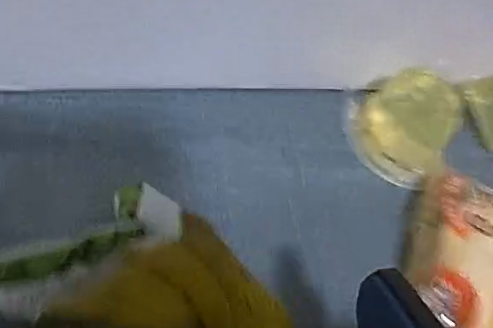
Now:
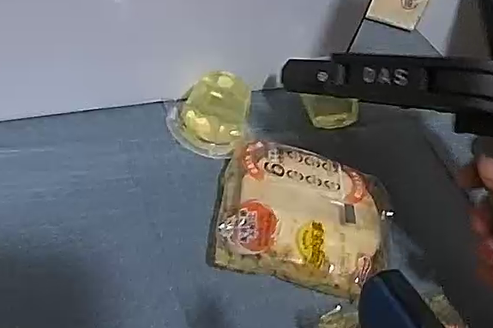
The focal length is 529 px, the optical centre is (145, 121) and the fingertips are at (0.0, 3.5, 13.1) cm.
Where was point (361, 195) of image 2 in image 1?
out of view
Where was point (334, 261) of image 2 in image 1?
out of view
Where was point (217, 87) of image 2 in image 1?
[417, 89]
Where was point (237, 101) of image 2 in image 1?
[437, 112]
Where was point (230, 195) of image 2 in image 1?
[422, 252]
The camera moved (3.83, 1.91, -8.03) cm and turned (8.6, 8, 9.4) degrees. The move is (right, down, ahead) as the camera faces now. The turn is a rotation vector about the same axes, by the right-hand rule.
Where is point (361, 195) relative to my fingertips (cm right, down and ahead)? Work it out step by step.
Match in image 1: out of view, so can't triangulate
Estimated depth: about 24.4 cm
Right of the camera: about 10.7 cm
Down from the camera: about 3.7 cm
Offset = (right, down, depth) - fingertips = (10.7, 3.7, 24.4) - (0.0, 3.5, 13.1) = (10.7, 0.2, 11.3) cm
Is that point where the fingertips would close? no
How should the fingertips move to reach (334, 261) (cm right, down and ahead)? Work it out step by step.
Match in image 1: out of view, so can't triangulate
Estimated depth: about 21.4 cm
Right of the camera: about 8.2 cm
Down from the camera: about 6.1 cm
Offset = (right, down, depth) - fingertips = (8.2, 6.1, 21.4) - (0.0, 3.5, 13.1) = (8.2, 2.6, 8.3) cm
Is that point where the fingertips would close? no
